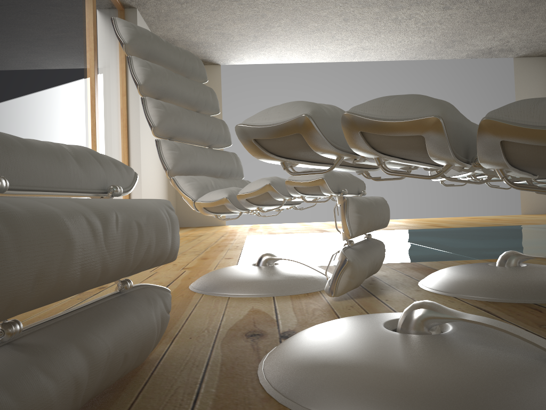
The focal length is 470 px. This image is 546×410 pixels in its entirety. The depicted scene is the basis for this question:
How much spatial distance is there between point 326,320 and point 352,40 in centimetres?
577

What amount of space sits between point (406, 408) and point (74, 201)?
49 cm

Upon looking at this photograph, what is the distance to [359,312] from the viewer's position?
1213 millimetres

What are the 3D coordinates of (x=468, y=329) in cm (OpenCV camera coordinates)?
(33, 23, 79)

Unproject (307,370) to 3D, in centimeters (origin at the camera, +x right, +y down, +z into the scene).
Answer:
(5, 27, 70)

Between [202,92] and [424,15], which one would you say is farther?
[424,15]

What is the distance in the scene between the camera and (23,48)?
283cm

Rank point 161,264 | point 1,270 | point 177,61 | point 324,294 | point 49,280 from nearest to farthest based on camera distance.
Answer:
point 1,270 → point 49,280 → point 161,264 → point 324,294 → point 177,61

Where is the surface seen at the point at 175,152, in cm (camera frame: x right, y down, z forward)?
(-33, -13, 160)

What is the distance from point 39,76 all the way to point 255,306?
97.5 inches

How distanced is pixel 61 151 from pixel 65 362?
1.01 ft

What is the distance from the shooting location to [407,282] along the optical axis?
1624 millimetres

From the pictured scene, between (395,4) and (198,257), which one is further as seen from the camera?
(395,4)

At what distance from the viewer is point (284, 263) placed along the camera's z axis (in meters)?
1.74

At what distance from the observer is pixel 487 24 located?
5935 mm

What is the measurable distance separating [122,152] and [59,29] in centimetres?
167

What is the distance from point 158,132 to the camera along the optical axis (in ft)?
5.38

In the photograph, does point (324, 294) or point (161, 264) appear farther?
point (324, 294)

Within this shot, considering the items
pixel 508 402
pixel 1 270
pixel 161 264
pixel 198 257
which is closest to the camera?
pixel 1 270

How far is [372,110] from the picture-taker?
1.87 feet

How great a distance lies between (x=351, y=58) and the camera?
7.15 meters

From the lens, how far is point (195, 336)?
104cm

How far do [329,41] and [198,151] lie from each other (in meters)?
5.08
